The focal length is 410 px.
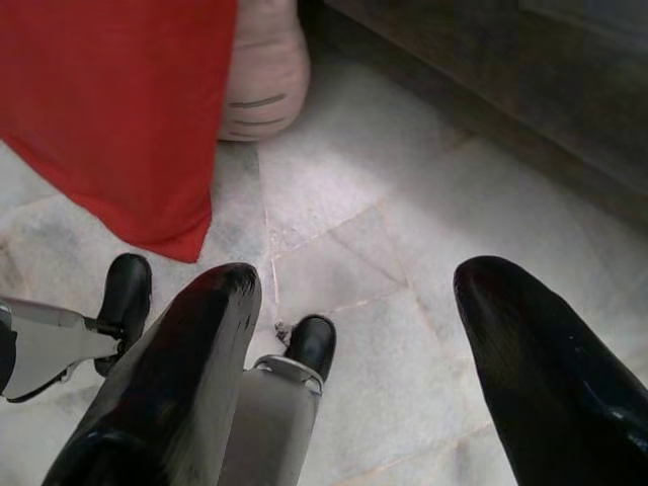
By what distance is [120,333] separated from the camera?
1.959 feet

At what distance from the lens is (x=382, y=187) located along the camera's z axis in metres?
0.65

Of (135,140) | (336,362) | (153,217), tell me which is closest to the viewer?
(135,140)

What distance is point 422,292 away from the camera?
24.97 inches

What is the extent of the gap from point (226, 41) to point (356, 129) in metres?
0.31

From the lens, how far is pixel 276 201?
2.133 ft

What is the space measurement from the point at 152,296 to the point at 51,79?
0.36 metres

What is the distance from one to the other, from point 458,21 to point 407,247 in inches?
14.34

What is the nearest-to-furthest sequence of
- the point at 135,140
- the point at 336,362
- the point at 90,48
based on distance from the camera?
the point at 90,48
the point at 135,140
the point at 336,362

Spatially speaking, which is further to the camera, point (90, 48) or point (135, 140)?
point (135, 140)

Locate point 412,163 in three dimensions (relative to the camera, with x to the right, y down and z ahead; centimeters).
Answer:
(14.0, -12.2, 64.4)

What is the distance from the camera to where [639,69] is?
26.5 cm

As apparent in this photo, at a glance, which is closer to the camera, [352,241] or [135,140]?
[135,140]

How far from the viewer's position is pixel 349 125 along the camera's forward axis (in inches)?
25.61

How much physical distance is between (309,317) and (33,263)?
463 millimetres

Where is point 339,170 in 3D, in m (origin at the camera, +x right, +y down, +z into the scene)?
(0.024, -0.111, 0.648)

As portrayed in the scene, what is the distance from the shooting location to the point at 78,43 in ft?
1.12

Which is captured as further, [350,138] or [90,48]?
[350,138]

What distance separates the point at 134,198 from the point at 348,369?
1.297ft

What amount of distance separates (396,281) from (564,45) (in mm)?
413

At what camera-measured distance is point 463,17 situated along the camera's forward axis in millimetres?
321

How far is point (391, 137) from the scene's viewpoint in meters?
0.65

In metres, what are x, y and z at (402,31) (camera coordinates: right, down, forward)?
(0.074, -0.198, 0.384)
